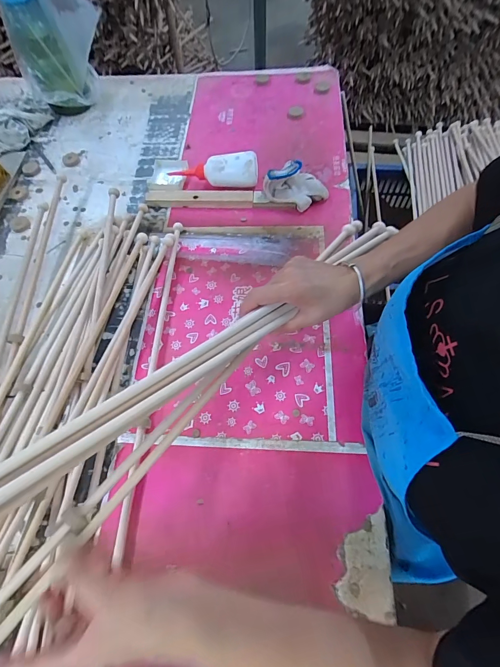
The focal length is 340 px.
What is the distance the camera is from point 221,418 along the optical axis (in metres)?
0.485

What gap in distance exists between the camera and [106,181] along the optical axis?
2.351ft

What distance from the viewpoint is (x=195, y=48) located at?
5.110ft

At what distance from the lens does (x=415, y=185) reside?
1.024m

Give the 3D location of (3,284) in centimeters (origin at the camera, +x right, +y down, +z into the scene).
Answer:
(-44.3, -8.8, 61.4)

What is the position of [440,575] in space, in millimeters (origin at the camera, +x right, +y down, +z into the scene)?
(223, 284, 400)

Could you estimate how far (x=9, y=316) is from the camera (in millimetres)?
575

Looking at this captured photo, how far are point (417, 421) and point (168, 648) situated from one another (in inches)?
10.27

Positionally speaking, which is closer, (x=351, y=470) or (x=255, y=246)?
(x=351, y=470)

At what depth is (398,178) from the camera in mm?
1076

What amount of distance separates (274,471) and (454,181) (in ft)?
3.254

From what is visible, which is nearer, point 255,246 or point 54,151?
point 255,246

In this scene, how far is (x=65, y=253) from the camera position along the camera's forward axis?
25.03 inches

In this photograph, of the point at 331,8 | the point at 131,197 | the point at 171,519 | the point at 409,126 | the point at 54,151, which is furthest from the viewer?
the point at 409,126

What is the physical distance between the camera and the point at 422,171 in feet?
3.347

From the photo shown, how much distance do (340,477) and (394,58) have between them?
5.416 ft

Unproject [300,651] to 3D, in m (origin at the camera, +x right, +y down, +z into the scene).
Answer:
(0.040, 0.250, 0.269)

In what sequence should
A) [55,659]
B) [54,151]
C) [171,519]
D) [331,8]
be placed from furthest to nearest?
1. [331,8]
2. [54,151]
3. [171,519]
4. [55,659]

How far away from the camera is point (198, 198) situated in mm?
657

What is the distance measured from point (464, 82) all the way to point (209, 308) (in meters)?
1.562

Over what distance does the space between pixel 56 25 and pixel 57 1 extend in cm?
4.7

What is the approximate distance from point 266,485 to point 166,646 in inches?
8.07

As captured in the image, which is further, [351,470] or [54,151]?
[54,151]
